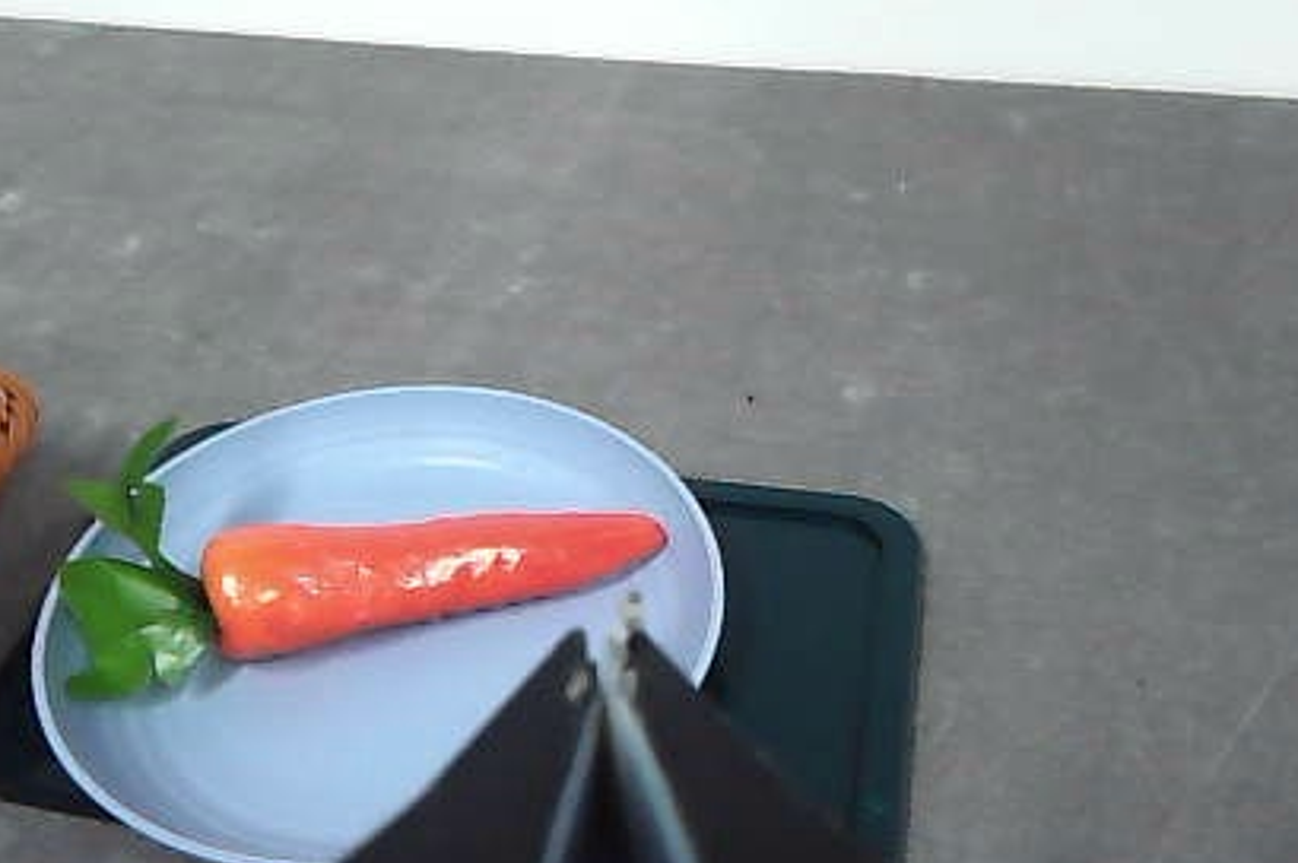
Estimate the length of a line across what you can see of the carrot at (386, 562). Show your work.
Actual span ≈ 12.4 cm
Endpoints: (210, 601), (613, 514)
Span in the image = √((613 − 210)² + (601 − 514)²) = 412 px
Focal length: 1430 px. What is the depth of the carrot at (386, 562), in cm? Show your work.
Distance from the camera = focal length × actual span ÷ span in the image = 1430 × 12.4 ÷ 412 = 43.0 cm
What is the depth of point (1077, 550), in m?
0.474
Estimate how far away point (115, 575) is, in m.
0.411
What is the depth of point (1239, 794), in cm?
39.4
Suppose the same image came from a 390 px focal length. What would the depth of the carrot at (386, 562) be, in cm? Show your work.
Distance from the camera = focal length × actual span ÷ span in the image = 390 × 12.4 ÷ 412 = 11.7 cm
